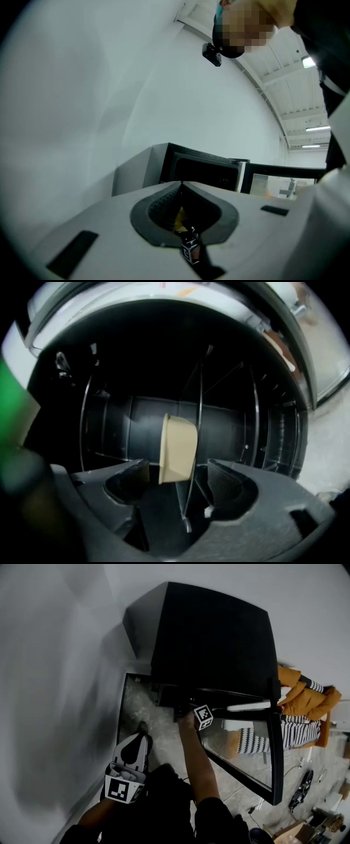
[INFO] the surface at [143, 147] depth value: 51.8 centimetres.
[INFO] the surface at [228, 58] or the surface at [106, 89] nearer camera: The surface at [106, 89].
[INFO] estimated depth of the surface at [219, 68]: 90.5 centimetres.
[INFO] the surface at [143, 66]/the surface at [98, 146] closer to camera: The surface at [98, 146].
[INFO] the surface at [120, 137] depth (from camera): 44.0 centimetres.
